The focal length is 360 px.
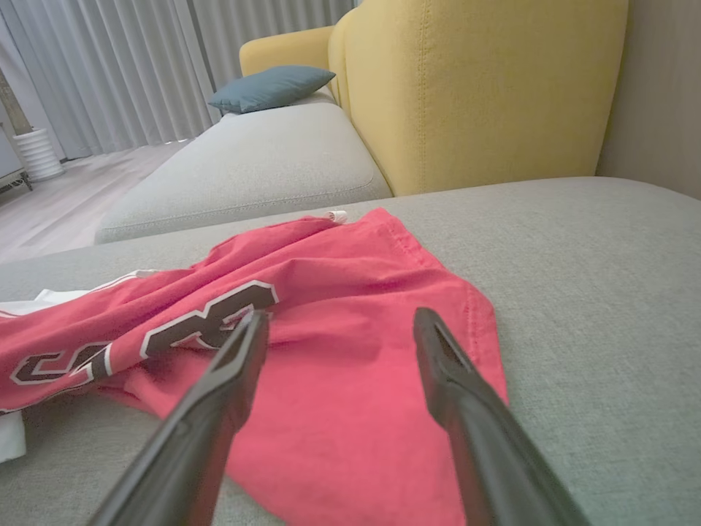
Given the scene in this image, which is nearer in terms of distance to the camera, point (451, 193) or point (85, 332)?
point (85, 332)

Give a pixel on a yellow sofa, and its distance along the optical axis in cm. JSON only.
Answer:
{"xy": [474, 81], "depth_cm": 50.4}

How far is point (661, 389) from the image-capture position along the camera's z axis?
175 millimetres

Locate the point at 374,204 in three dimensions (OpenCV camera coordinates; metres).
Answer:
(0.028, -0.070, 0.444)

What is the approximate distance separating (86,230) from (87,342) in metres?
1.832

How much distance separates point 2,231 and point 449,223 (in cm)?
242.8

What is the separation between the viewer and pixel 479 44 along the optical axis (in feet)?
1.588

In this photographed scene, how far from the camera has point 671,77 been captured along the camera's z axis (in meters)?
0.468

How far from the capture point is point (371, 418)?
167 millimetres

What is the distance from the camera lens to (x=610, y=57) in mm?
505

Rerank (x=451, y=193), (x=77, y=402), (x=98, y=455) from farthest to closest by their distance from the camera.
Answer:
(x=451, y=193)
(x=77, y=402)
(x=98, y=455)

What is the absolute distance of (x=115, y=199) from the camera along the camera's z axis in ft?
6.653

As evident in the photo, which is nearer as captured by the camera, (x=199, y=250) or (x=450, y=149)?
(x=199, y=250)

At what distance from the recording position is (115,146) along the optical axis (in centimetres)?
352.9

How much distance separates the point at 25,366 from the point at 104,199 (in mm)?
2316

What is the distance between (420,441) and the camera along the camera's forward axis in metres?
0.154

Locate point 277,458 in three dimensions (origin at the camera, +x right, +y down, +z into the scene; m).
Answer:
(-0.032, 0.086, 0.150)

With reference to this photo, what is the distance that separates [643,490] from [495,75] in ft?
1.645
